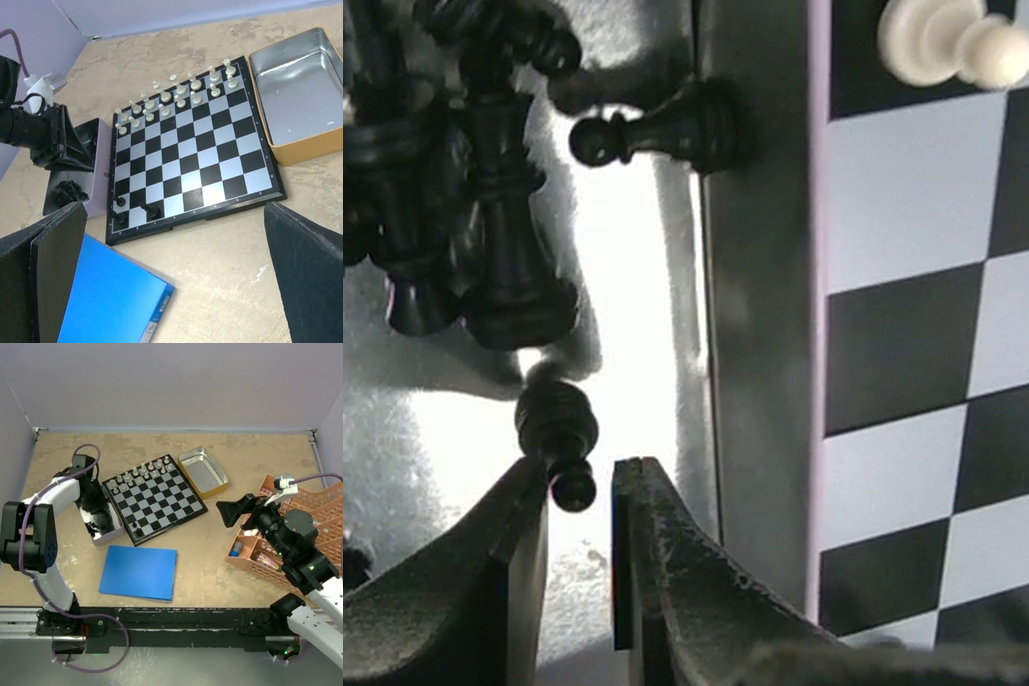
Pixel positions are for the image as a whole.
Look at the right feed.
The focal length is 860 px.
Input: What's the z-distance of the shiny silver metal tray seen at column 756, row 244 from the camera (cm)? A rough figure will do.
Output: 13 centimetres
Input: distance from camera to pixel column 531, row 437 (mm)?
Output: 154 millimetres
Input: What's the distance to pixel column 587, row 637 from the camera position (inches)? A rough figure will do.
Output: 8 inches
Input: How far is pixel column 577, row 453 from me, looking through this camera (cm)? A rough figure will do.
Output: 15 centimetres
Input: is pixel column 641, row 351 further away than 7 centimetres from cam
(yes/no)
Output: yes
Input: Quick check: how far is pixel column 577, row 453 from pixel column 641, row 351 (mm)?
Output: 25 millimetres
